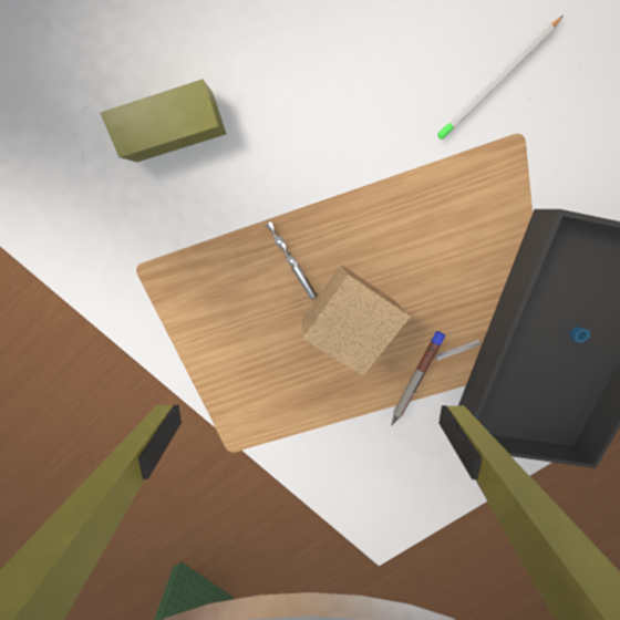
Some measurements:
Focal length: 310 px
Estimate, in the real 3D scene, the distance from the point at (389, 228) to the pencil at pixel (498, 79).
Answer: Around 158 millimetres.
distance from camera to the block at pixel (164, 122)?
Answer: Around 266 millimetres.
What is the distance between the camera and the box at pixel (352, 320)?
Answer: Around 296 millimetres.
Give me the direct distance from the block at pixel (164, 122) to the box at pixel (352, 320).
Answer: Around 239 millimetres.
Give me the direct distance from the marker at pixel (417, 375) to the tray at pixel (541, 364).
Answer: Around 154 millimetres.
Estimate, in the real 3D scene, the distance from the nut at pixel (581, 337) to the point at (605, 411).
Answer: Around 108 millimetres.
